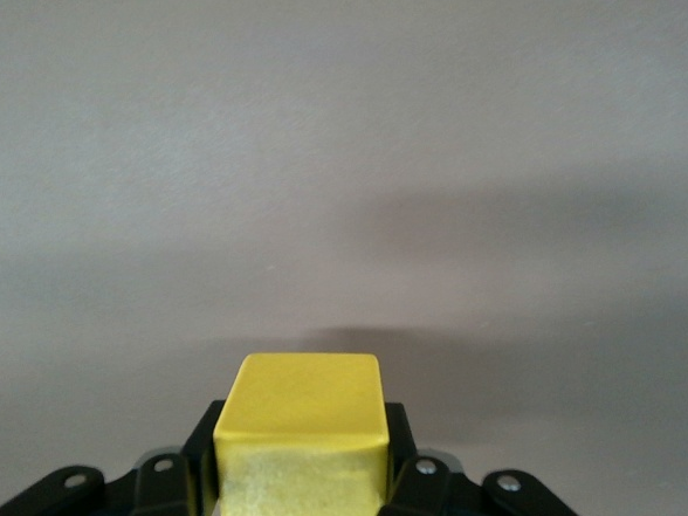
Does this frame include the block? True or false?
True

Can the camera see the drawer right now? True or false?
False

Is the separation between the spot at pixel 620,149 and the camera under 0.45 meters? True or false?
True

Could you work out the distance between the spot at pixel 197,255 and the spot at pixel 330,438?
0.126 meters

